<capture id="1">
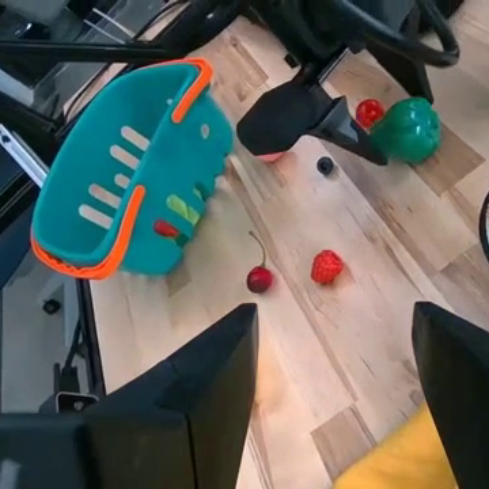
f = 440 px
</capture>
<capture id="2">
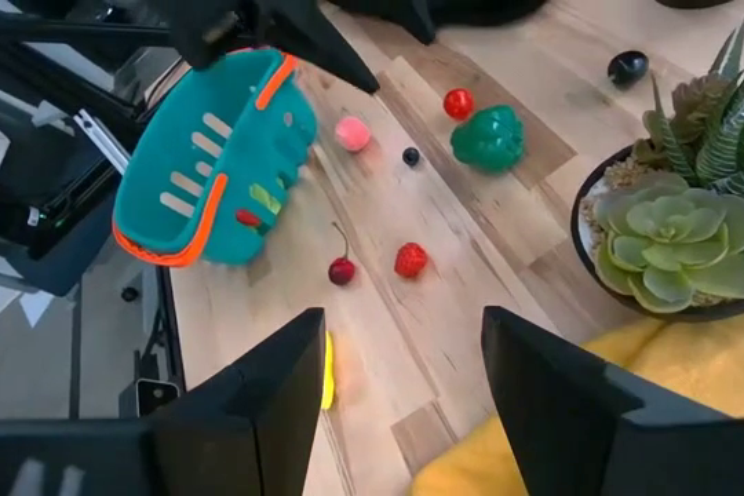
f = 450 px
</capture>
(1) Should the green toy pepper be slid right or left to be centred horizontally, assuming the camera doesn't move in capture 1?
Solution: Left
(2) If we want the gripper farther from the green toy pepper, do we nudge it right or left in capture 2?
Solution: Left
